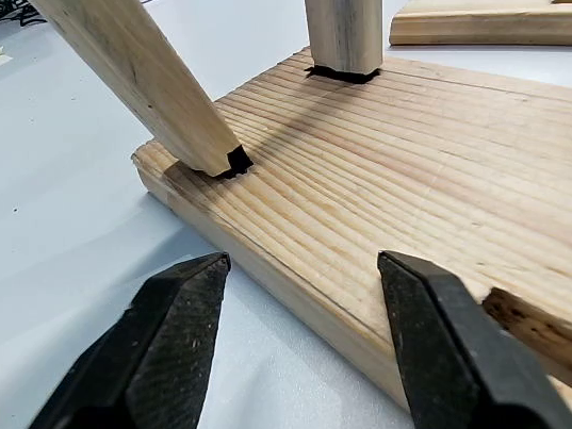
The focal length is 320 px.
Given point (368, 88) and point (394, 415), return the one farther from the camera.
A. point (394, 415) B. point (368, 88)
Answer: B
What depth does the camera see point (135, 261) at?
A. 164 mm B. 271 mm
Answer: A
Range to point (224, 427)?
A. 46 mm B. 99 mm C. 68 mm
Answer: B
